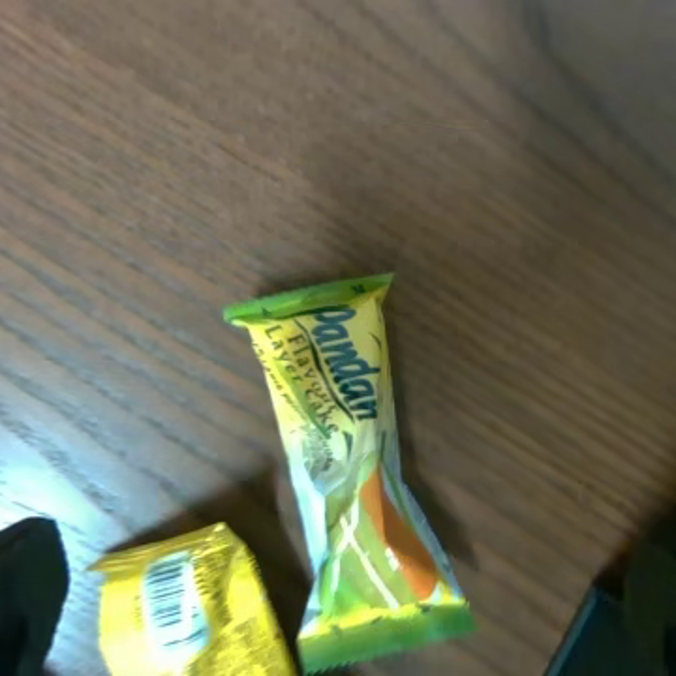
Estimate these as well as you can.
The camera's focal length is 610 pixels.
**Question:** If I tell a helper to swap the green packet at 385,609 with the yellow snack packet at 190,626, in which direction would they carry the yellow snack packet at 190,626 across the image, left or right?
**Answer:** Right

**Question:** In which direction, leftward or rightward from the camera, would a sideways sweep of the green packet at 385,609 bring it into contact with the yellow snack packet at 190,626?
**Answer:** Leftward

